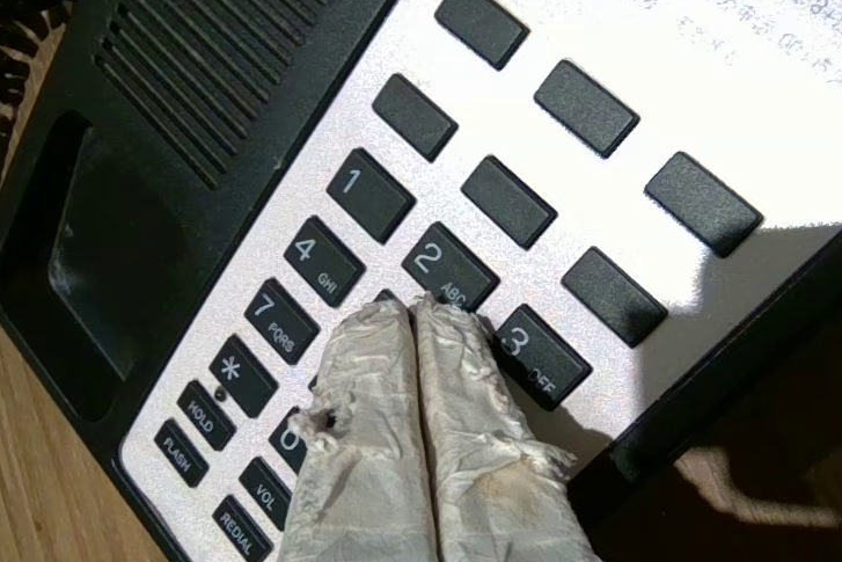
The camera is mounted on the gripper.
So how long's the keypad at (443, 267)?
1.5 cm.
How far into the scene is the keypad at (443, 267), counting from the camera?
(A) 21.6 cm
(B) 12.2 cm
(B) 12.2 cm
